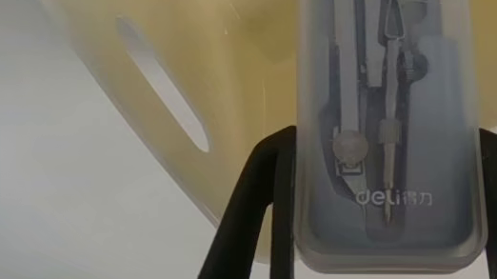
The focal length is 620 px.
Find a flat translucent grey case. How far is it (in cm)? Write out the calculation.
Location: (389, 60)
Edge pixels: (298, 47), (473, 47)
Size in the image = 473 − 298 = 175 px
Actual size ≈ 3.4 cm
Distance = focal length × actual size / size in the image = 620 × 3.4 / 175 = 12.0 cm
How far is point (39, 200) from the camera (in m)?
0.292
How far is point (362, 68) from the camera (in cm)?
11.7
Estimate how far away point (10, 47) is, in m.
0.255
